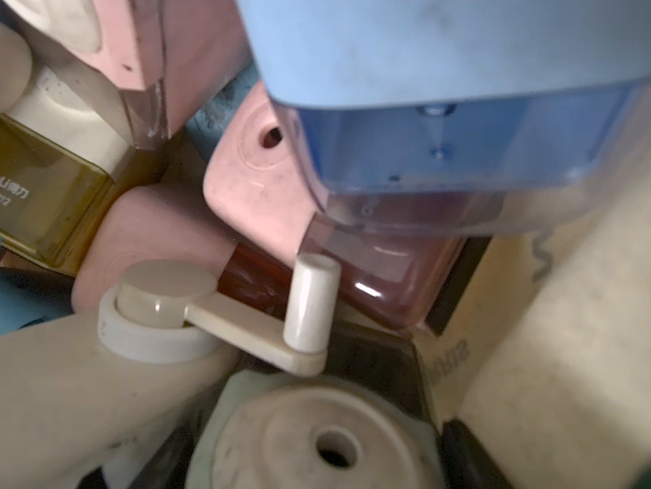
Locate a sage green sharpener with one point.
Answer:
(322,480)

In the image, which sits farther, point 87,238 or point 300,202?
point 87,238

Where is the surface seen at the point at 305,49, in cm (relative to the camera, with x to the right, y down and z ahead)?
(-0.3, -2.4, 5.0)

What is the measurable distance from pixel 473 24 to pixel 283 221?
0.072m

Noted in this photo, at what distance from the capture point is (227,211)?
0.113 metres

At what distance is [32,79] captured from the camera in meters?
0.119

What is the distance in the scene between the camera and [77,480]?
2.83 inches

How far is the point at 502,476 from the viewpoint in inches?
3.28

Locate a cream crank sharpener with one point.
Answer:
(10, 403)

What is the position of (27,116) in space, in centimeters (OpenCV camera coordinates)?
(-9.9, -3.9, 12.1)

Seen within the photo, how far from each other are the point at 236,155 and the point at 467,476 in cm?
9.6

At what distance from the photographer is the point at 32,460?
6.8cm

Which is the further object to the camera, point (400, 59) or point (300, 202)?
point (300, 202)

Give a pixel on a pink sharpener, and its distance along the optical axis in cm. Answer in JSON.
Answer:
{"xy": [263, 179], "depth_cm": 11.0}

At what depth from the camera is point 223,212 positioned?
114 millimetres

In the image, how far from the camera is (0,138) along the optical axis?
0.392 feet

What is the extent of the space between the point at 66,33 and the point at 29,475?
0.078 m

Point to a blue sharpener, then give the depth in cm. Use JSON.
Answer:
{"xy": [422, 31], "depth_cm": 4.6}

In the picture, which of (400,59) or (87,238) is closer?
(400,59)

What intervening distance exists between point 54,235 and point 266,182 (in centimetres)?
7.9

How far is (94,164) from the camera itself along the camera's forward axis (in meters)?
0.128
